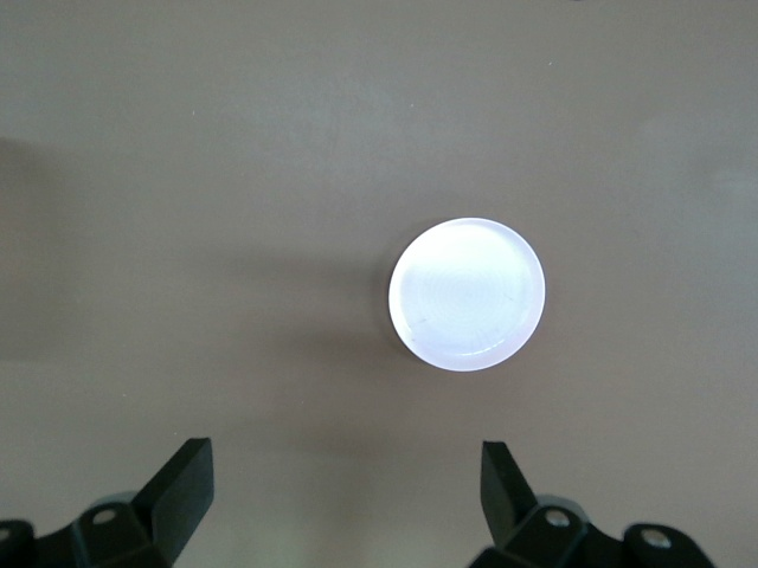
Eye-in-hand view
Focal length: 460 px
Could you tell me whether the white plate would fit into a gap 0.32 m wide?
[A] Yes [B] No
A
